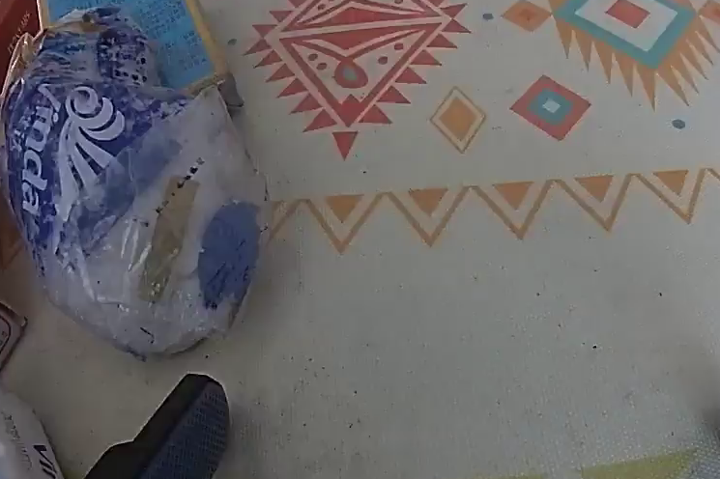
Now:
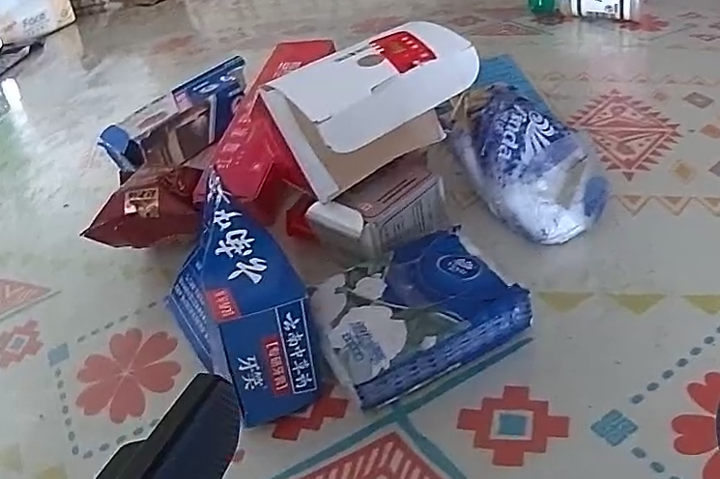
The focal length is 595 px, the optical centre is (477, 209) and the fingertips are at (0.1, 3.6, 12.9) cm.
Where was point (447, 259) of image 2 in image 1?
out of view
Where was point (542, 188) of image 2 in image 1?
[101, 275]
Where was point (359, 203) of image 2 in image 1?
out of view
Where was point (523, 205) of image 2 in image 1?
[80, 309]
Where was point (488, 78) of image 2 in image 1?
[74, 4]
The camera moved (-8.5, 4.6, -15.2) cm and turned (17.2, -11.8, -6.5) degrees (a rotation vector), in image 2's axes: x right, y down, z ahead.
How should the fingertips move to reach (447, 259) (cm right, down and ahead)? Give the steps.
Match in image 1: out of view, so can't triangulate
Depth: about 22.8 cm
Right of the camera = (x - centre x) * depth / focal length = (447 - 477) * 22.8 / 595 = -1.1 cm
Down from the camera = (y - centre y) * depth / focal length = (259 - 209) * 22.8 / 595 = 1.9 cm
Offset = (right, down, depth) - fingertips = (-1.1, 1.9, 22.8) - (0.1, 3.6, 12.9) = (-1.2, -1.7, 9.9) cm
Would the fingertips close on that exact spot? no
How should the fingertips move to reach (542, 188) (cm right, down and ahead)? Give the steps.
Match in image 1: (101, 275)
Lens distortion: too large to triangulate
Depth: about 26.1 cm
Right of the camera = (x - centre x) * depth / focal length = (542 - 477) * 26.1 / 595 = 2.9 cm
Down from the camera = (y - centre y) * depth / focal length = (188 - 209) * 26.1 / 595 = -0.9 cm
Offset = (right, down, depth) - fingertips = (2.9, -0.9, 26.1) - (0.1, 3.6, 12.9) = (2.8, -4.5, 13.2) cm
Would the fingertips close on that exact spot? no
